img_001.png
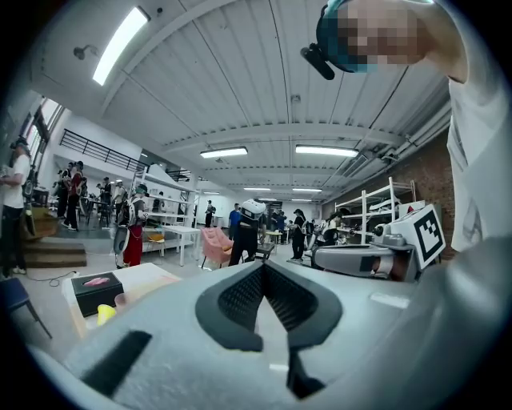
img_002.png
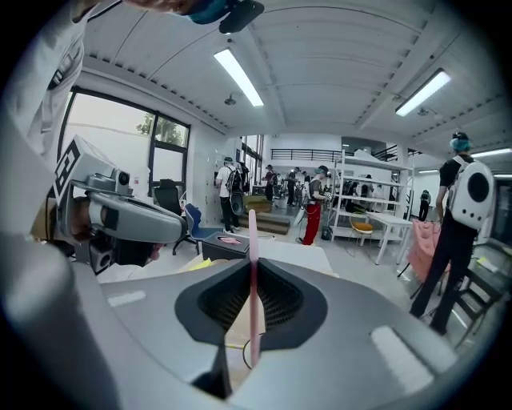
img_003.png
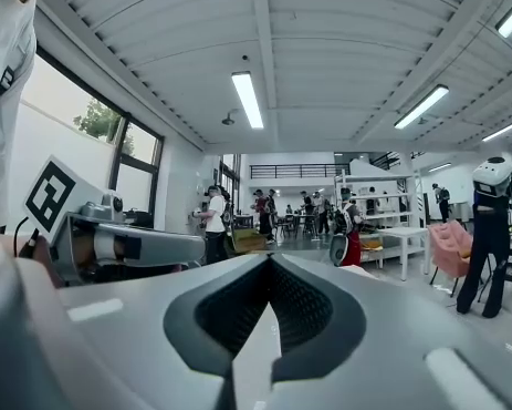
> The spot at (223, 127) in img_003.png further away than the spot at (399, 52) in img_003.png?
yes
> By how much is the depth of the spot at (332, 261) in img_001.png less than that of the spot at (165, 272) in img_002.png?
3.6 feet
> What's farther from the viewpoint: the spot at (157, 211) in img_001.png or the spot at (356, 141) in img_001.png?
the spot at (157, 211) in img_001.png
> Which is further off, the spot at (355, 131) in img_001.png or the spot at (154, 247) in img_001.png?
the spot at (154, 247) in img_001.png
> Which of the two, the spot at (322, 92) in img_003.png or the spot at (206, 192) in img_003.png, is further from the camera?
the spot at (206, 192) in img_003.png
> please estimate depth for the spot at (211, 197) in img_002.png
9.5 feet
